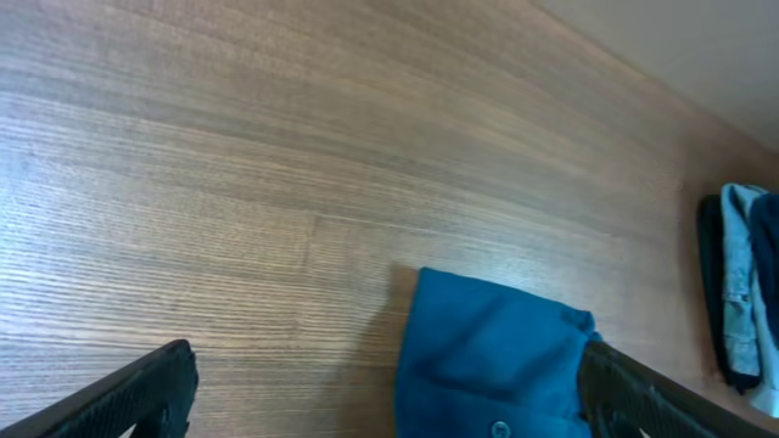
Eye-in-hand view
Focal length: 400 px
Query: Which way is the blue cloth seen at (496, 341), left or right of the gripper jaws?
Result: Right
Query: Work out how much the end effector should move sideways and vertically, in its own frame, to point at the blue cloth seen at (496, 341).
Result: Right by 0.09m / down by 0.16m
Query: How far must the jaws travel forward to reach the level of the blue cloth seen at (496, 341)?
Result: About 0.18m
